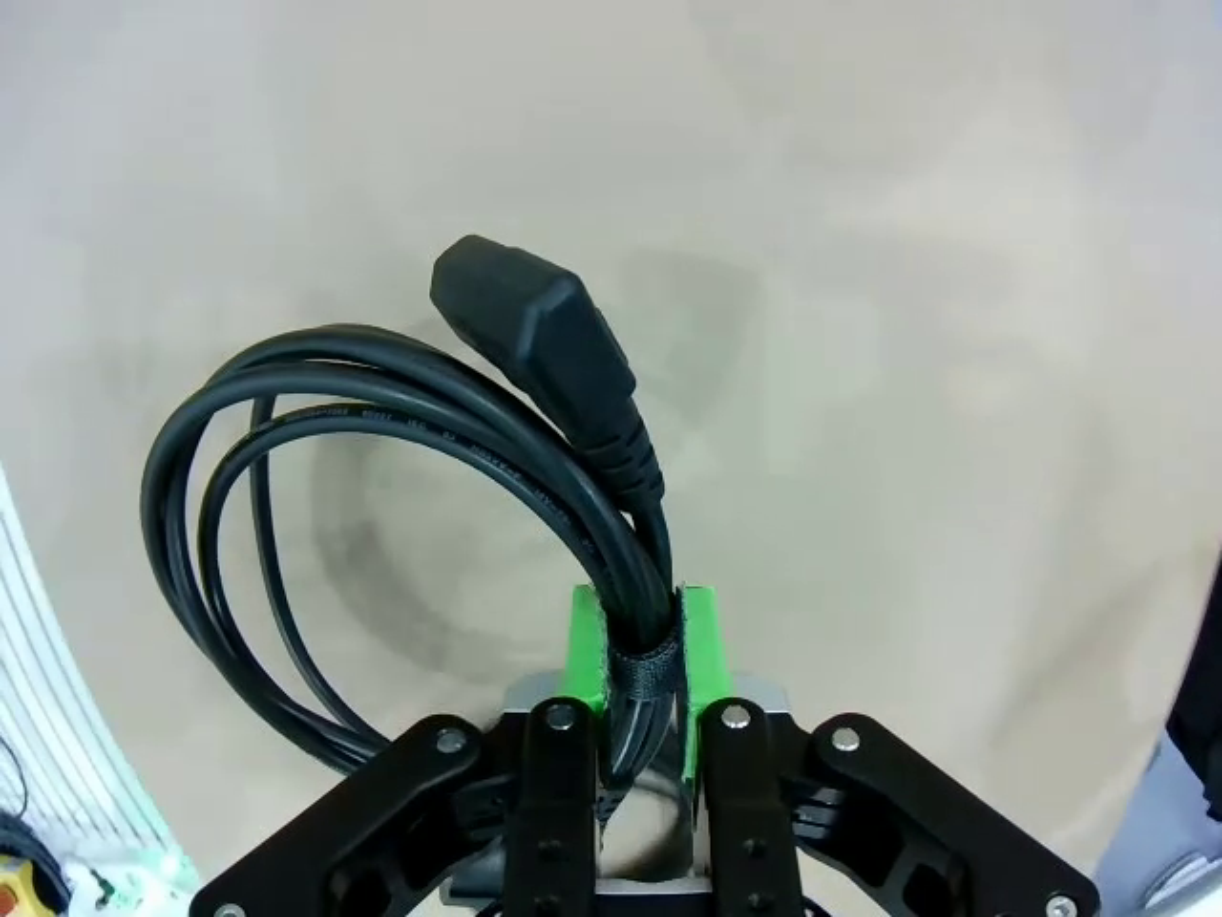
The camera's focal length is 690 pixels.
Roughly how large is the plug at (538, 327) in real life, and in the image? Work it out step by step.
Actual size ≈ 5.0 cm
Opposite edges: (457, 243), (652, 447)
Size in pixels = √((652 − 457)² + (447 − 243)²) = 282 px
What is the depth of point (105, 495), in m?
0.227
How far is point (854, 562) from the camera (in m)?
0.252
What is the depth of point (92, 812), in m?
0.479
